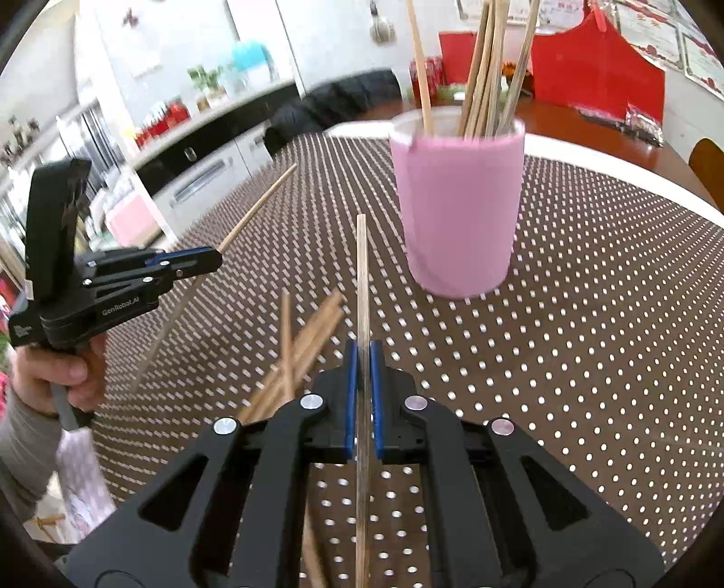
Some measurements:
Which of these is closer to the viewer: the pink cup @ (457, 213) or the surface at (433, 245)? Answer in a sentence.
Answer:
Between the pink cup @ (457, 213) and the surface at (433, 245), the one that comes first in depth is the pink cup @ (457, 213).
Which of these is closer to the viewer: the surface at (503, 96) or the surface at (225, 281)? Answer in a sentence.
Answer:
Between the surface at (503, 96) and the surface at (225, 281), the one that comes first in depth is the surface at (503, 96).
Which of these is closer to the viewer: the surface at (175, 393) or the mat @ (588, 317)? Answer in a sentence.
Answer:
Between the surface at (175, 393) and the mat @ (588, 317), the one that comes first in depth is the mat @ (588, 317).
Which of these is closer to the viewer: the surface at (321, 43) or the surface at (197, 389)? Answer in a sentence.
Answer:
Between the surface at (321, 43) and the surface at (197, 389), the one that comes first in depth is the surface at (197, 389).
Estimate the camera's range to the surface at (278, 272). Report lengths in centimeters. Answer in a sentence.
Answer:
The scene depth at the surface at (278, 272) is 24.8 cm.
